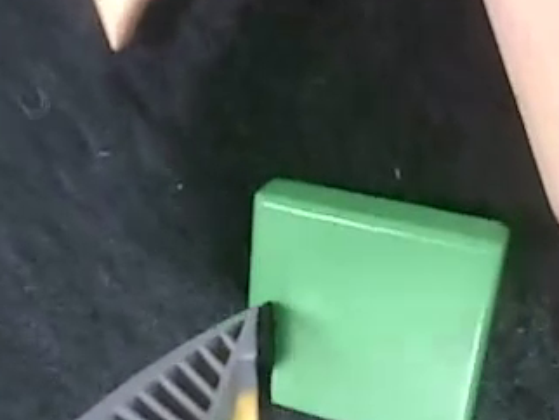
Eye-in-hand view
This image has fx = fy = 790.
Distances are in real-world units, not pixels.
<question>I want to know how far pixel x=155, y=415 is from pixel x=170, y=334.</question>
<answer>1.2 inches</answer>
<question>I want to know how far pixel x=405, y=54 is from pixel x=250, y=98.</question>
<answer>0.9 inches</answer>
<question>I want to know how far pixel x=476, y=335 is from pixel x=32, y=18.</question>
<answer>3.0 inches</answer>
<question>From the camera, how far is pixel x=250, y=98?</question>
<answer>4.4 inches</answer>
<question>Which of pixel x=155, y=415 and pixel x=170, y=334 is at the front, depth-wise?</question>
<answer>pixel x=155, y=415</answer>
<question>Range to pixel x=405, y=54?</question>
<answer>4.3 inches</answer>
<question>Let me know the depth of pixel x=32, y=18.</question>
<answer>4.4 inches</answer>
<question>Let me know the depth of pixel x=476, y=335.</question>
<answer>4.3 inches</answer>
